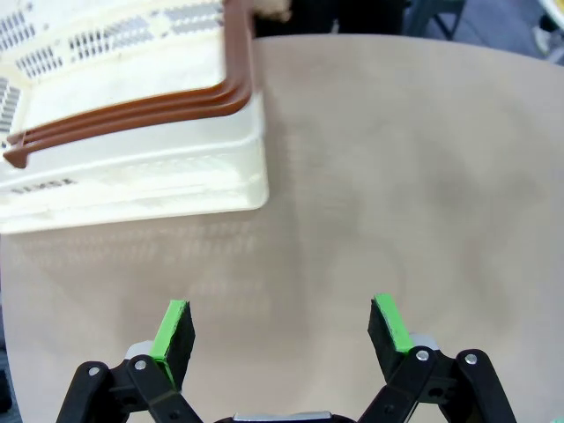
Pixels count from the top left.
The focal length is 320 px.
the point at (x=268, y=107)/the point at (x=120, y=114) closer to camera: The point at (x=120, y=114)
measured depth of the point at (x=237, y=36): 5.9 in
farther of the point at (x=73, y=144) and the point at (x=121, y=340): The point at (x=121, y=340)
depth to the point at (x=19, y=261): 12.5 in
